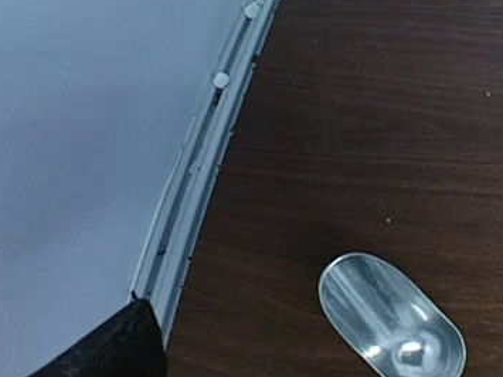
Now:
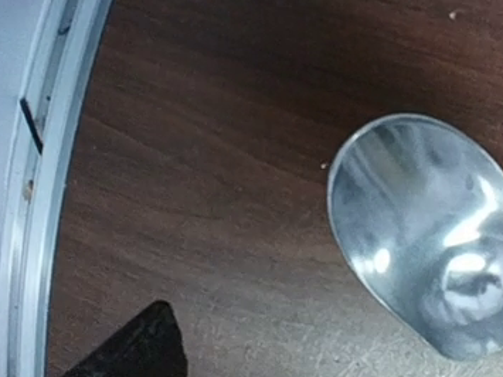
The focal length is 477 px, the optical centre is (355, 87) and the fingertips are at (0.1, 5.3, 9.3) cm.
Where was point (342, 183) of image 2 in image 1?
[326, 294]
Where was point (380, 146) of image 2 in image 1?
[344, 273]
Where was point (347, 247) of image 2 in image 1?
[339, 332]
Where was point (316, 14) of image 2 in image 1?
[315, 229]
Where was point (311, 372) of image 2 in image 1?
out of view
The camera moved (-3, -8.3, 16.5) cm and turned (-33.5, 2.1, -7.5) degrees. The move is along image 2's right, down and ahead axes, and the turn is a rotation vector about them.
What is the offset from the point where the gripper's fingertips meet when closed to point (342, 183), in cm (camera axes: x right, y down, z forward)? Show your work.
In image 1: (326, 294)
Lens distortion: too large to triangulate
Estimated depth ≈ 14.3 cm
Right of the camera = (x - centre x) × depth / focal length = (342 - 355) × 14.3 / 477 = -0.4 cm
Down from the camera = (y - centre y) × depth / focal length = (183 - 87) × 14.3 / 477 = 2.9 cm
Offset = (right, down, depth) - fingertips = (-0.4, 2.9, 14.3) - (0.1, 5.3, 9.3) = (-0.5, -2.4, 5.0) cm
If I closed now, would that point be between the fingertips? no
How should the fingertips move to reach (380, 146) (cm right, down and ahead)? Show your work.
In image 1: (344, 273)
Lens distortion: too large to triangulate
Estimated depth ≈ 14.4 cm
Right of the camera = (x - centre x) × depth / focal length = (380 - 355) × 14.4 / 477 = 0.8 cm
Down from the camera = (y - centre y) × depth / focal length = (146 - 87) × 14.4 / 477 = 1.8 cm
Offset = (right, down, depth) - fingertips = (0.8, 1.8, 14.4) - (0.1, 5.3, 9.3) = (0.7, -3.5, 5.1) cm
If I closed now, would that point be between the fingertips? no
